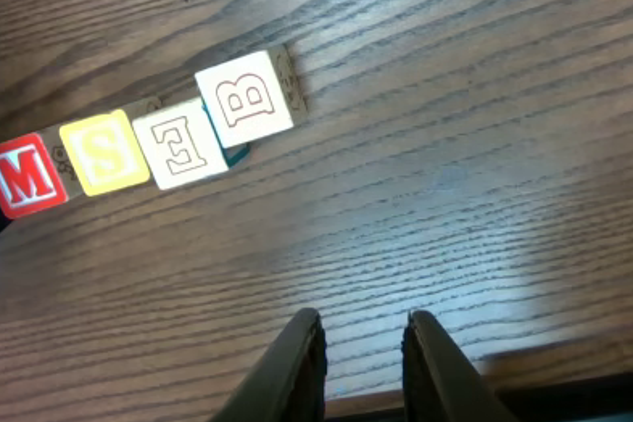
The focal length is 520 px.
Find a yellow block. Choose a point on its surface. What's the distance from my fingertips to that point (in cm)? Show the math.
Where the fingertips would meet: pixel (359, 339), depth ≈ 9.5 cm
Yellow block: pixel (99, 139), depth ≈ 20.2 cm
Forward = object depth - fingertip depth = 20.2 - 9.5 = 10.7 cm
Right of the fingertips ≈ -10.1 cm
Down from the fingertips ≈ -3.8 cm
Straight-line distance = sqrt(forward^2 + right^2 + down^2) = sqrt(10.7^2 + (-10.1)^2 + (-3.8)^2) = 15.2 cm
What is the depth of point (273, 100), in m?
0.192
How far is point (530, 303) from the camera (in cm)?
23.5
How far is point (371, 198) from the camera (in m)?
0.230
